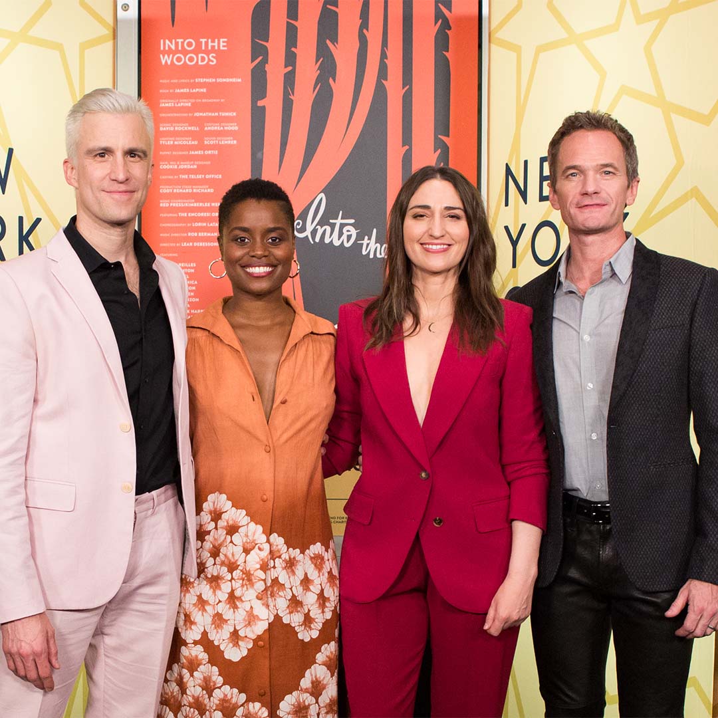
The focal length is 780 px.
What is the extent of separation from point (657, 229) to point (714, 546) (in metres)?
1.55

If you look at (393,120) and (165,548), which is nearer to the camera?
(165,548)

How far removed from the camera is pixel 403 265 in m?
2.33

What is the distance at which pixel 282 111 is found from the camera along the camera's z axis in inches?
131

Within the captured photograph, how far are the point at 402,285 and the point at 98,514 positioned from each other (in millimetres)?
1058

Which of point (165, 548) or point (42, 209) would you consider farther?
point (42, 209)

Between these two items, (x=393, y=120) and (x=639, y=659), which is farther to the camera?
(x=393, y=120)

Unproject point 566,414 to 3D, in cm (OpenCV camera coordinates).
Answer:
(60, 16, 223)

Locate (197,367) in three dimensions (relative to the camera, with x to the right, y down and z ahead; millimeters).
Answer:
(-477, 27, 2299)

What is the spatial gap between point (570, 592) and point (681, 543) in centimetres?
33

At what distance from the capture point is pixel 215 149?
333cm

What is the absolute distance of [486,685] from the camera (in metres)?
2.12

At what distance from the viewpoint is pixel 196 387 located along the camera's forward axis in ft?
7.48

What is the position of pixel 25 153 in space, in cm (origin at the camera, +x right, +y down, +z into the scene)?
(-143, -88, 332)

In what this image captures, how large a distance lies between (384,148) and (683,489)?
6.29 ft

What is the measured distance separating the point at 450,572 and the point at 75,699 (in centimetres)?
225

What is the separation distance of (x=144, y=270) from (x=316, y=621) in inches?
44.7

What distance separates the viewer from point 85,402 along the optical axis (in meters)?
1.98

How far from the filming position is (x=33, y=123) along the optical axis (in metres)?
3.32

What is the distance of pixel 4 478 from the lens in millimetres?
1854

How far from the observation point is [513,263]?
3363 mm
